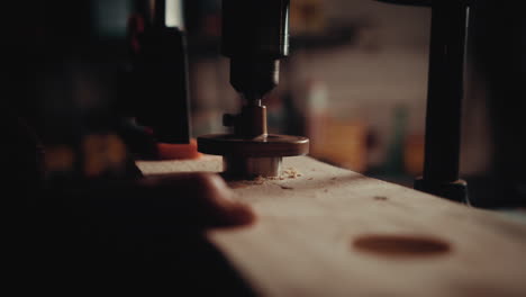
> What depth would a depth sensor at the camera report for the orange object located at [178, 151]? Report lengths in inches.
Approx. 21.2 inches.
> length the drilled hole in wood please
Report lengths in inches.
Approx. 2.0 inches.
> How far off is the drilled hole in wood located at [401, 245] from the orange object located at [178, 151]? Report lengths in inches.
Approx. 10.8 inches.
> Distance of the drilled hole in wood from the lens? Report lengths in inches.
Approx. 12.3 inches.
